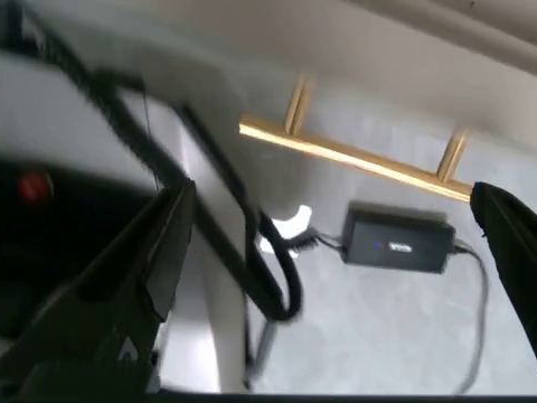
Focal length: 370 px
- Tell me the width of the black power adapter near 396,239 in the real world. I need it in cm. Format: JSON
- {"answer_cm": 13.3}
